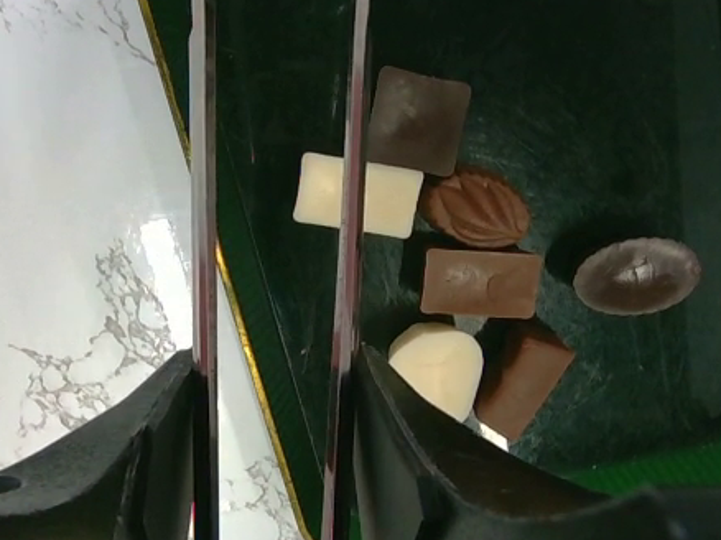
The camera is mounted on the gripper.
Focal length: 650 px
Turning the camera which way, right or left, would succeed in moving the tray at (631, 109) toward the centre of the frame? right
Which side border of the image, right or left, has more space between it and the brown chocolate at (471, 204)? left
